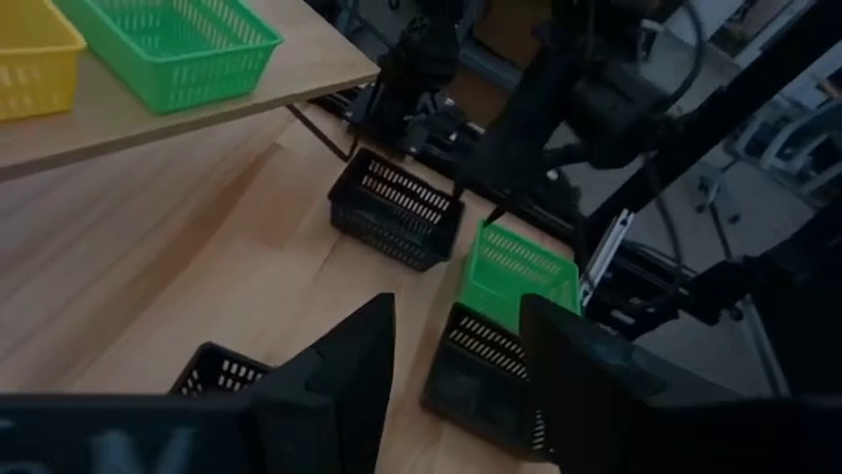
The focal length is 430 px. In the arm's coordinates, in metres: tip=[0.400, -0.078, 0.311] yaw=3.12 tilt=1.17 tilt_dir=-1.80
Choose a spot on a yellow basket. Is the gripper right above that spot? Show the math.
Yellow basket: pixel (28, 80)
Where the gripper would land: below the image
Gap right in the image ≈ -0.209 m
Gap up in the image ≈ 0.178 m
Image right, in the arm's axes = (cos(yaw), sin(yaw)) = (cos(3.12), sin(3.12)) = (-1.000, 0.022)
Image up, in the arm's axes = (-sin(yaw), cos(yaw)) = (-0.022, -1.000)
Move = gap right × image right + gap up × image up = -0.209 × (-1.000, 0.022) + 0.178 × (-0.022, -1.000) = (0.205, -0.183) m
Target = tip + move = (0.400, -0.078) + (0.205, -0.183) = (0.605, -0.261) m
Length of the move = √(0.205² + (-0.183)²) = 0.275 m
Lined up (within 0.02 m)? 0.275 ≥ 0.02, so no
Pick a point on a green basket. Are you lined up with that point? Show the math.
Green basket: pixel (200, 34)
Where the gripper would land: below the image
Gap right in the image ≈ -0.170 m
Gap up in the image ≈ 0.342 m
Image right, in the arm's axes = (cos(yaw), sin(yaw)) = (cos(3.12), sin(3.12)) = (-1.000, 0.022)
Image up, in the arm's axes = (-sin(yaw), cos(yaw)) = (-0.022, -1.000)
Move = gap right × image right + gap up × image up = -0.170 × (-1.000, 0.022) + 0.342 × (-0.022, -1.000) = (0.162, -0.346) m
Target = tip + move = (0.400, -0.078) + (0.162, -0.346) = (0.562, -0.424) m
Length of the move = √(0.162² + (-0.346)²) = 0.382 m
Lined up (within 0.02 m)? 0.382 ≥ 0.02, so no
